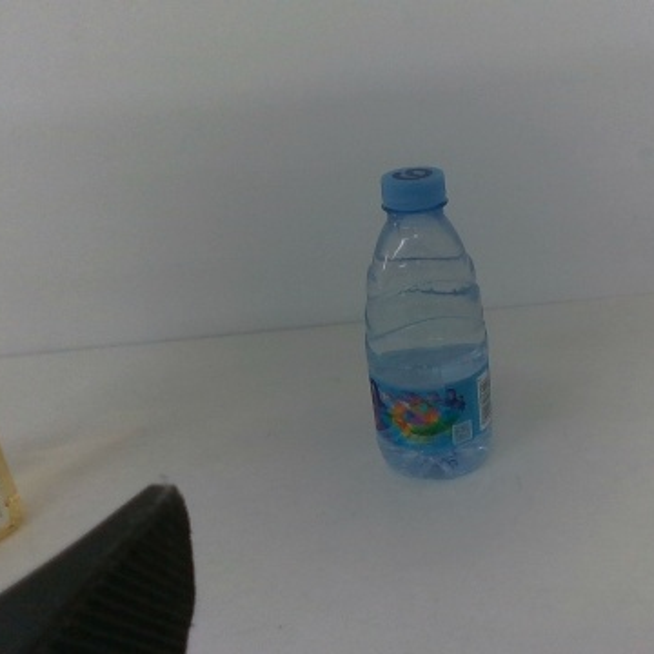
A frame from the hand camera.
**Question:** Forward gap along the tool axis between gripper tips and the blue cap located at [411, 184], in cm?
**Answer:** about 29 centimetres

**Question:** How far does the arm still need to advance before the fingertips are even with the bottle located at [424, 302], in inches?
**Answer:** about 11 inches

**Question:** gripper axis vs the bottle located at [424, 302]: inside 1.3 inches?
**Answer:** no

